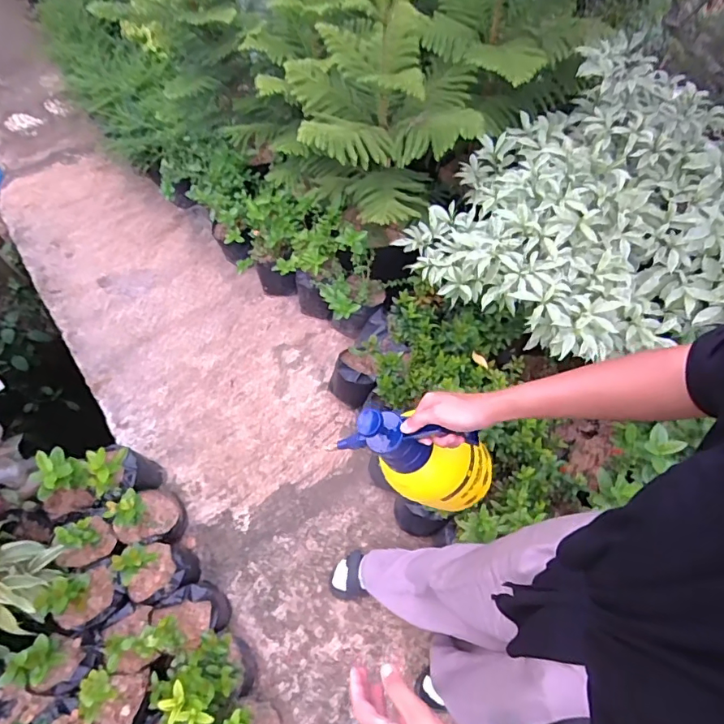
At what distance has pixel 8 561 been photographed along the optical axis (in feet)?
3.14

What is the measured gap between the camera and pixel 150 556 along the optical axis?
3.377 feet

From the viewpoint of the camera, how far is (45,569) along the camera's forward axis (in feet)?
3.35

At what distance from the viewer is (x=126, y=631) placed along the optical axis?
3.404ft

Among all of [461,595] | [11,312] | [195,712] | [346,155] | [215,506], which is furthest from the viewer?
[11,312]

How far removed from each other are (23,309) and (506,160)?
2.02 metres

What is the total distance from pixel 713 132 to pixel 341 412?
111.8 centimetres

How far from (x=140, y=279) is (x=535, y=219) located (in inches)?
53.23

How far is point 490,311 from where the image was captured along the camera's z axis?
120.0 cm

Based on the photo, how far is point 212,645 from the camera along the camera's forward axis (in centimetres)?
88.8

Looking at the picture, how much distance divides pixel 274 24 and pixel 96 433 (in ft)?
5.93

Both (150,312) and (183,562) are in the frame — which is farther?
(150,312)

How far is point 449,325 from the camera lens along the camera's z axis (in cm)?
127.2

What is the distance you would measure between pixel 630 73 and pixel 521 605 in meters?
1.18

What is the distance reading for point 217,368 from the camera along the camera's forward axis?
1514mm

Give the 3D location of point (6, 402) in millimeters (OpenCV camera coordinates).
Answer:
(-1520, 177, 2097)

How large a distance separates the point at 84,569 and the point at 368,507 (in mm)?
670

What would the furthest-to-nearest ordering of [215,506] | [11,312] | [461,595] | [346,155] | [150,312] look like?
[11,312] → [150,312] → [215,506] → [346,155] → [461,595]

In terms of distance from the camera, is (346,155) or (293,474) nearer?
(346,155)

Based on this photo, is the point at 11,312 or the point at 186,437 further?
the point at 11,312

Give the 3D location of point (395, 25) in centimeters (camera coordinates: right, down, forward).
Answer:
(7.7, -76.2, 111.4)

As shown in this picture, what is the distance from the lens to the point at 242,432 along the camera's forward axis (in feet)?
4.45

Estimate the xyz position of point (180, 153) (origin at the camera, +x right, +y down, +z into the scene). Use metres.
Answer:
(-0.659, -0.756, 1.789)
